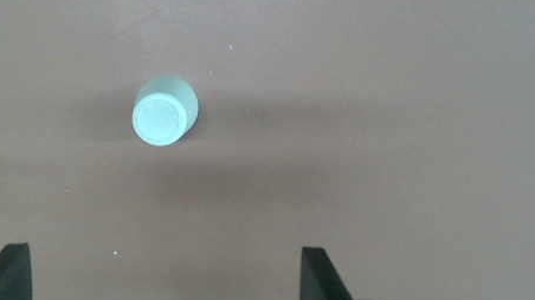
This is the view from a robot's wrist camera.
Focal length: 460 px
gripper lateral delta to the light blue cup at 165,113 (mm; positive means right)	-23
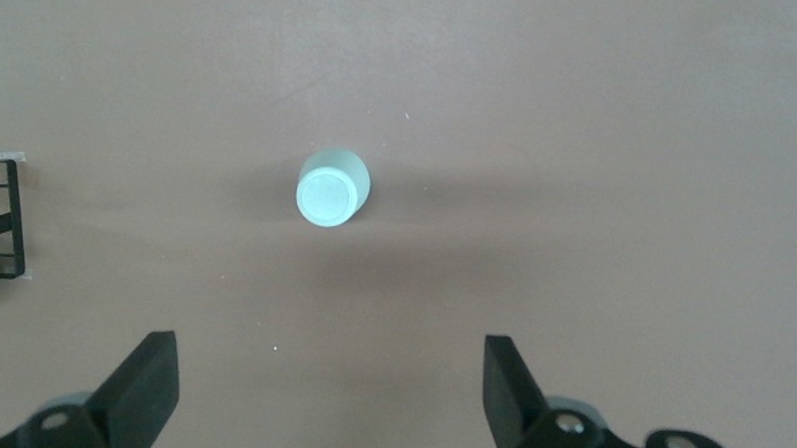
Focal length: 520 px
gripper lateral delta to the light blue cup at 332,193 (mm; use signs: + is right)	-21
